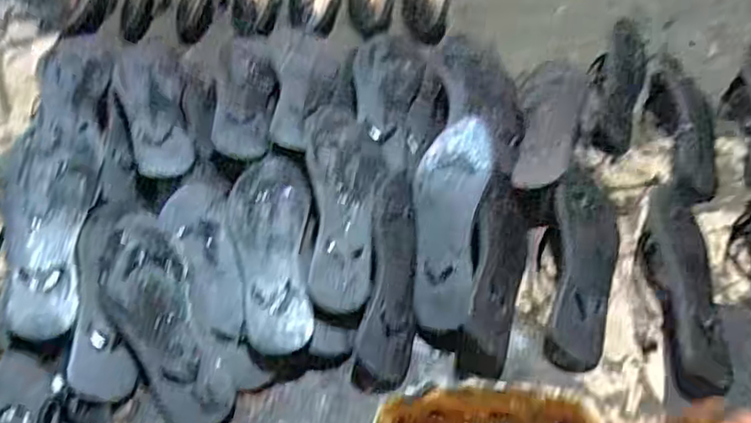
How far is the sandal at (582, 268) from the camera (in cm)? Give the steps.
Endpoints: (589, 173), (575, 372)
Physical size ≈ 21.8 cm
Size in pixels = sqrt((589 - 575)^2 + (372 - 173)^2) = 199 px
Focal length ≈ 640 px
Distance from the camera = focal length * physical size / size in pixels = 640 * 21.8 / 199 = 70.1 cm
